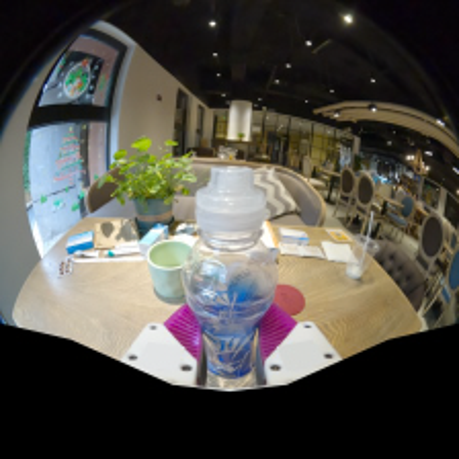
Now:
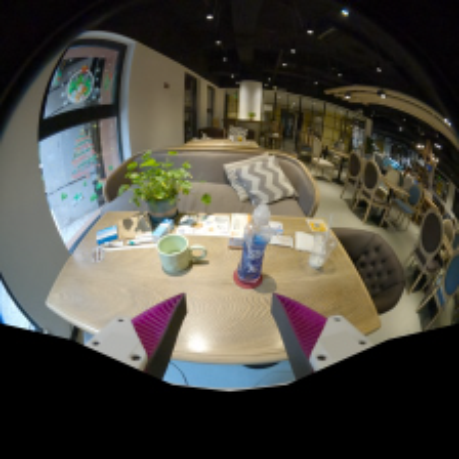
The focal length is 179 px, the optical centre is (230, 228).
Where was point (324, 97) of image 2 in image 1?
[313, 117]
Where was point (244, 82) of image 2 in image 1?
[235, 102]
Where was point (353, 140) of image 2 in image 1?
[340, 160]
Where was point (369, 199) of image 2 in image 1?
[365, 214]
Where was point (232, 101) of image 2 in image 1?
[220, 122]
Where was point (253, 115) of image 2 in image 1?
[242, 136]
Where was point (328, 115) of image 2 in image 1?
[316, 136]
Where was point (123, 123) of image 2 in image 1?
[113, 130]
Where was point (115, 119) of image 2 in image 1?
[106, 124]
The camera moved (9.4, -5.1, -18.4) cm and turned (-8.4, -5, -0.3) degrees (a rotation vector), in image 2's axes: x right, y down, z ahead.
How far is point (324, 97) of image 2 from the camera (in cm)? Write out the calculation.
Same point in image 1: (313, 117)
Lens distortion: too large to triangulate
Depth by eye ~ 403.2 cm
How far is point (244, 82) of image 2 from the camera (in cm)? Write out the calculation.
Same point in image 1: (235, 102)
Lens distortion: too large to triangulate
Depth by eye ~ 388.4 cm
